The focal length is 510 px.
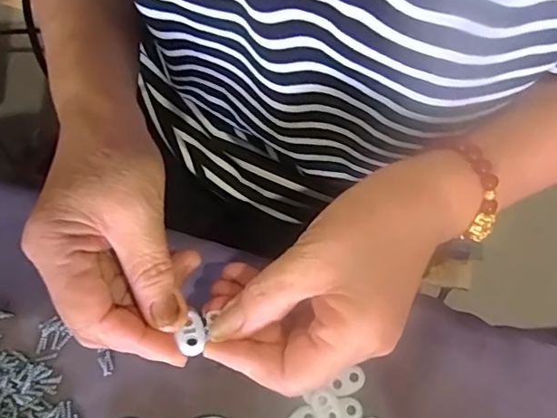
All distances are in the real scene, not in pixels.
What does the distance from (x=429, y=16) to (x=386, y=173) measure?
73 mm

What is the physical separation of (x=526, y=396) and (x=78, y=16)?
336mm

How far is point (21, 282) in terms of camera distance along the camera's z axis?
1.043ft

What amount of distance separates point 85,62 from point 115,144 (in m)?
0.06

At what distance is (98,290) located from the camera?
0.23 metres

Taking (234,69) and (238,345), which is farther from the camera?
(234,69)

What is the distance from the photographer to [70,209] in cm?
23.3

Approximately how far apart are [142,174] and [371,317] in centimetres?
12.7

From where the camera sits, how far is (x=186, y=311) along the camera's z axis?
251mm

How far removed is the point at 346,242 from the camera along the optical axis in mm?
232

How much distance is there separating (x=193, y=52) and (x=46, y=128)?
2.354 ft

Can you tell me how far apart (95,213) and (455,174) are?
0.17 m

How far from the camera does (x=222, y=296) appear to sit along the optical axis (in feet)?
0.87

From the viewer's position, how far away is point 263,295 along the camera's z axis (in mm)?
240

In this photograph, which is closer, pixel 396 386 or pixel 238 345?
pixel 238 345

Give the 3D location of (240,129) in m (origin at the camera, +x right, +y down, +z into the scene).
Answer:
(-0.029, -0.059, 0.392)

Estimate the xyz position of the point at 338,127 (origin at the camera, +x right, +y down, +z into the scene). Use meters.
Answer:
(0.038, -0.050, 0.323)

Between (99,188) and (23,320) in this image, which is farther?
(23,320)

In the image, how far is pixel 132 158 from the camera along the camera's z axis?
0.25m

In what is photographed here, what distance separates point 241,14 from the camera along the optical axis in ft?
0.90

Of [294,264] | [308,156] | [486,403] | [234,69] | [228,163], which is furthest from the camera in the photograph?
[228,163]

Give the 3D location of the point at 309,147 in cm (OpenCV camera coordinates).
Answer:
(2.2, -4.2, 35.6)

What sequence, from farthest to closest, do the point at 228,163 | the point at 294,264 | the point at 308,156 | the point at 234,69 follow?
the point at 228,163 > the point at 308,156 > the point at 234,69 > the point at 294,264
